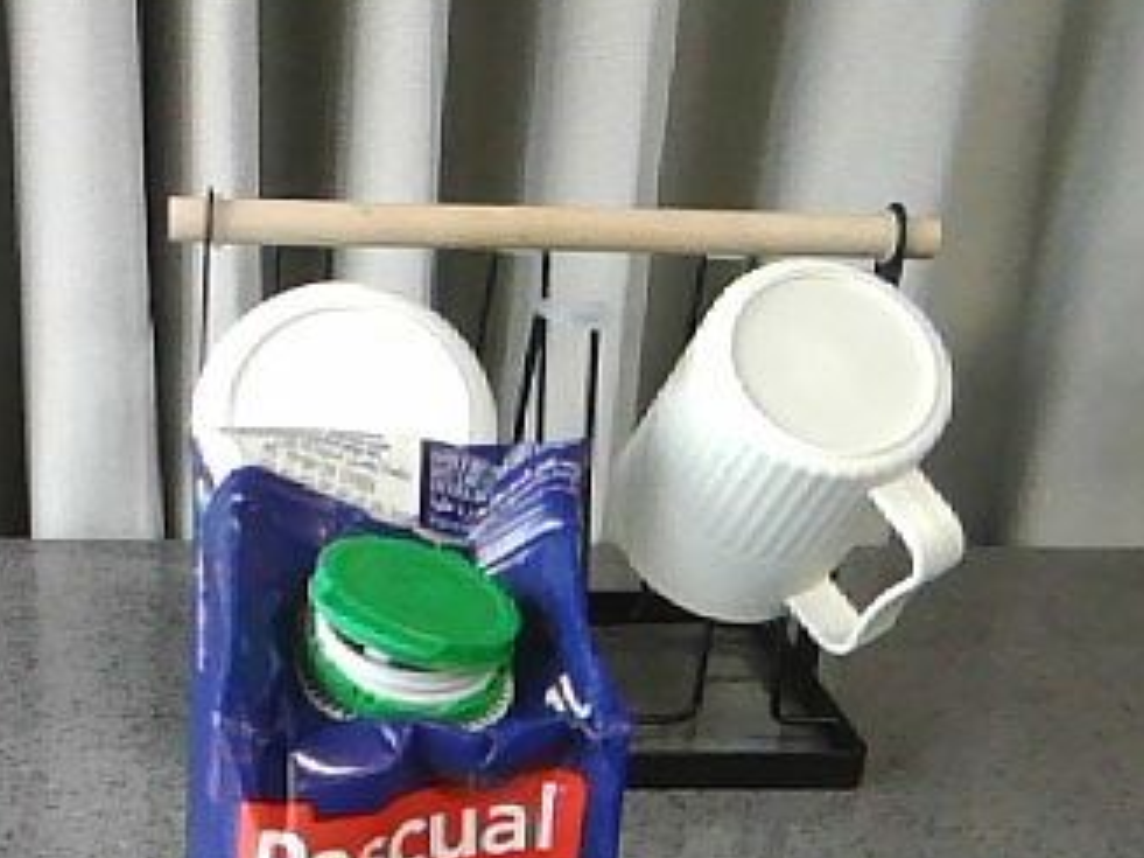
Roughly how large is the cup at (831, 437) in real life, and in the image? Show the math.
True span ≈ 11.5 cm
Edge pixels: (722, 618), (913, 305)
Span in the image = √((913 - 722)² + (618 - 305)²) = 367 px
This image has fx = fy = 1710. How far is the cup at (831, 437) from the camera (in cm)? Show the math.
Depth = focal length · true span / span in the image = 1710 · 11.5 / 367 = 53.6 cm
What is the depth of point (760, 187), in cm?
72.3
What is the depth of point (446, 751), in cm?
23.0
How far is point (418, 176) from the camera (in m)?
0.665
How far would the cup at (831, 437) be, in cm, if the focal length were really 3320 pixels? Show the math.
Depth = focal length · true span / span in the image = 3320 · 11.5 / 367 = 104.0 cm
